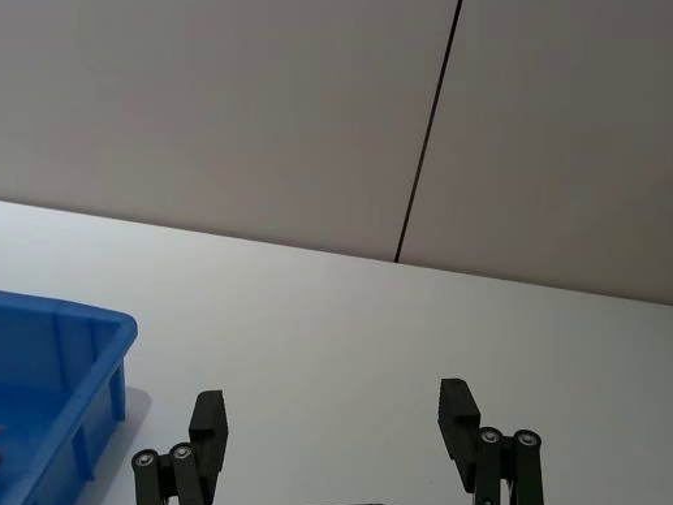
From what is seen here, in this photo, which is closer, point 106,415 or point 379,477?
point 106,415

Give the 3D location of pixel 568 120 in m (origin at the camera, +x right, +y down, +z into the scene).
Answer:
(0.225, -0.129, 0.510)

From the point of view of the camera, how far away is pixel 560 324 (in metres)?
0.527

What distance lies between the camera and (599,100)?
499 mm

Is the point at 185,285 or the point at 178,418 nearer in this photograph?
the point at 178,418

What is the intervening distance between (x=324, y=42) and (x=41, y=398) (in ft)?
1.253

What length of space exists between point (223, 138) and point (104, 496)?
0.359m

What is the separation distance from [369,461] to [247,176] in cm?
32.8

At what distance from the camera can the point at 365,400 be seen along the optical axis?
0.389m

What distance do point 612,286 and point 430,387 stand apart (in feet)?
1.018

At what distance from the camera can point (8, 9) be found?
48.0cm

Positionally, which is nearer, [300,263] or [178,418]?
[178,418]

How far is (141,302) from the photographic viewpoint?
0.445 metres

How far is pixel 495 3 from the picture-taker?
1.527 feet

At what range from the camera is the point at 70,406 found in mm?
249

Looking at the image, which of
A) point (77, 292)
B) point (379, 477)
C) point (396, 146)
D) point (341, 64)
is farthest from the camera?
point (396, 146)

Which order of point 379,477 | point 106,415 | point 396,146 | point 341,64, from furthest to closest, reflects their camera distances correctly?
point 396,146, point 341,64, point 379,477, point 106,415

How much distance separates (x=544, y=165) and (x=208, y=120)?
346 millimetres

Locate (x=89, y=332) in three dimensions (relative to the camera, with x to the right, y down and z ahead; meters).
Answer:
(-0.155, 0.050, 0.312)

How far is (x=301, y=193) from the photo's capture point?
55.9cm

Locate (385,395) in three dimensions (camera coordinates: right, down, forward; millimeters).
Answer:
(38, 112, 399)

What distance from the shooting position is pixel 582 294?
58.9 centimetres

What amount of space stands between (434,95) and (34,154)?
0.427 meters
